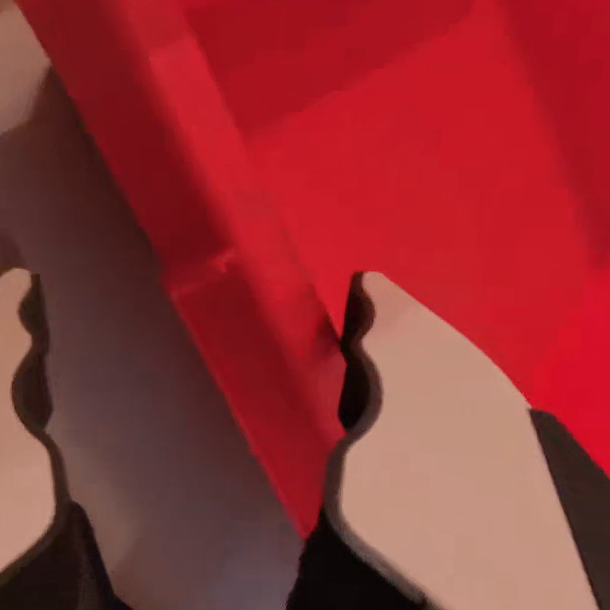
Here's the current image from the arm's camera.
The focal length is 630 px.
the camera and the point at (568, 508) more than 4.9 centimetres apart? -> yes
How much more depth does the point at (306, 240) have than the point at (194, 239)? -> 7.9 centimetres
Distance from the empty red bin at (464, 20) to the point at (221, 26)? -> 14.2 centimetres
